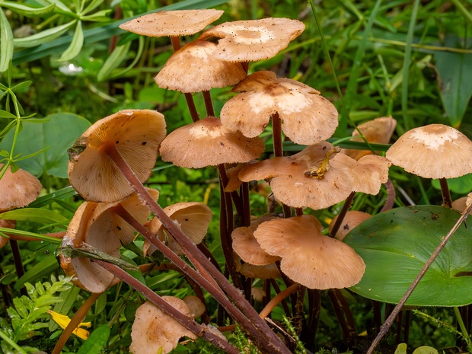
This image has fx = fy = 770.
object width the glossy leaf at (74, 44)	0.005 m.
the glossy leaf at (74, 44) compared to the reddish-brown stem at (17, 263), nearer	The reddish-brown stem.
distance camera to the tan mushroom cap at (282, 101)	0.233 m.
